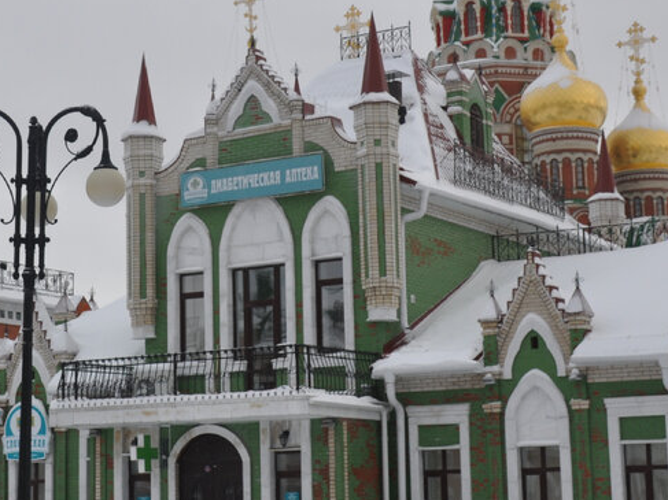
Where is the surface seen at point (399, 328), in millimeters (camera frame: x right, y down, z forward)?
(1195, 1430, 29353)

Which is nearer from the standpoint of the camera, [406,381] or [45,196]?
[45,196]

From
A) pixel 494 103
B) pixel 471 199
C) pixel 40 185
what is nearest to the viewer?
pixel 40 185

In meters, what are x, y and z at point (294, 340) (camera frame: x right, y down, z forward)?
(-0.75, 1.69, 29.71)

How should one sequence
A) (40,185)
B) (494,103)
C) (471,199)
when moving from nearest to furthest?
(40,185)
(471,199)
(494,103)

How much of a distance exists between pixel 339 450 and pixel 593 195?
13163 mm

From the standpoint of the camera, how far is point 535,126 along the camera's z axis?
140 feet

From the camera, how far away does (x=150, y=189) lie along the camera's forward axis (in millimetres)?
31162

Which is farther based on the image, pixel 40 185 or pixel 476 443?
pixel 476 443

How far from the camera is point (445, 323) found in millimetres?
29748

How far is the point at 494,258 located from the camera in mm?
33457

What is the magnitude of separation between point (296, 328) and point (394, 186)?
10.6 feet

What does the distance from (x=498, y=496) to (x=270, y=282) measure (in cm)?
602

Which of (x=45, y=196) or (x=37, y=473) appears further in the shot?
(x=37, y=473)

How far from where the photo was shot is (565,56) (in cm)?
4353

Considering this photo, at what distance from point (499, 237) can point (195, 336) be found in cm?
710

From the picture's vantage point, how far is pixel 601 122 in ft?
138

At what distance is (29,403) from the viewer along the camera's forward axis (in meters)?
15.6

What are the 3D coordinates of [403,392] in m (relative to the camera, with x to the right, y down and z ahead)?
(1.23, 2.54, 28.58)

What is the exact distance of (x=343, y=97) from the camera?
33927 mm

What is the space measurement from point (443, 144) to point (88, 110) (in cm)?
1700

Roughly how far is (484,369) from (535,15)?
24.0 meters

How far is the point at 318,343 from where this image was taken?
29.8 metres
